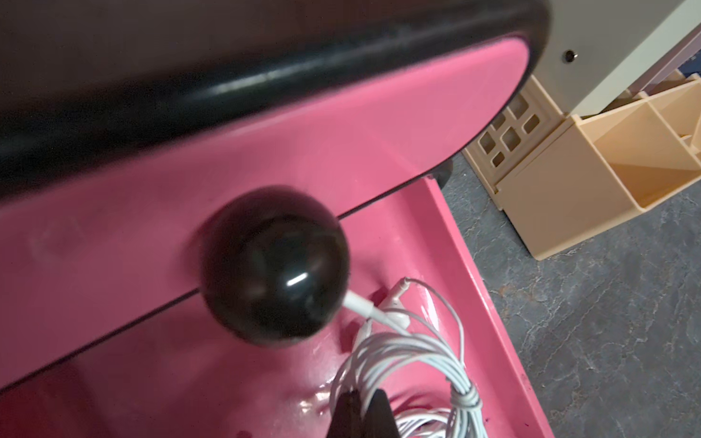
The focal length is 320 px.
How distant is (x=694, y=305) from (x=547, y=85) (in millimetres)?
248

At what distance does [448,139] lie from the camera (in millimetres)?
101

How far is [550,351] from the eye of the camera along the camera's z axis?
235 mm

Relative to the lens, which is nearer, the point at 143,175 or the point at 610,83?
the point at 143,175

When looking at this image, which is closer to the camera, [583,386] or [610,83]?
[610,83]

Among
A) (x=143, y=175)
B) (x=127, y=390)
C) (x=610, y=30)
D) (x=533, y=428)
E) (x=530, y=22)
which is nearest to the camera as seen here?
(x=143, y=175)

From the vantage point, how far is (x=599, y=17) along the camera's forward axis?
180mm

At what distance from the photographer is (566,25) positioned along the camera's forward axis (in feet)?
0.646

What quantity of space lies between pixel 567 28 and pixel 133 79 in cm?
24.4

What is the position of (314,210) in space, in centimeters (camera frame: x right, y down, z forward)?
(-0.7, -0.1, 6.3)

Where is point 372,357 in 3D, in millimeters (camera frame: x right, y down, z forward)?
(7, 42, 102)

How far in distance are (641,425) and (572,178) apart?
7.06 inches

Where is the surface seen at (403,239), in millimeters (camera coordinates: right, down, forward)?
(28, 10, 165)

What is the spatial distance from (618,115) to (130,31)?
0.291 metres

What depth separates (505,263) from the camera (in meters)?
0.260

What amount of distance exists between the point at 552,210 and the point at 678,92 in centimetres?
14.6

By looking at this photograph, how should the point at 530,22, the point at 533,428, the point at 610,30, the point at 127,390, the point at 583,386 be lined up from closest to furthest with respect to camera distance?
the point at 530,22 → the point at 127,390 → the point at 533,428 → the point at 610,30 → the point at 583,386

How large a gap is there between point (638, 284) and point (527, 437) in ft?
0.696

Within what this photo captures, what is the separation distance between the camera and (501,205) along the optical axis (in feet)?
0.906

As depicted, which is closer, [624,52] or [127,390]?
[127,390]

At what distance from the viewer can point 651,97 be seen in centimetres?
23.0

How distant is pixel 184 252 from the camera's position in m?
0.065

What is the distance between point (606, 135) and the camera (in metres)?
0.257
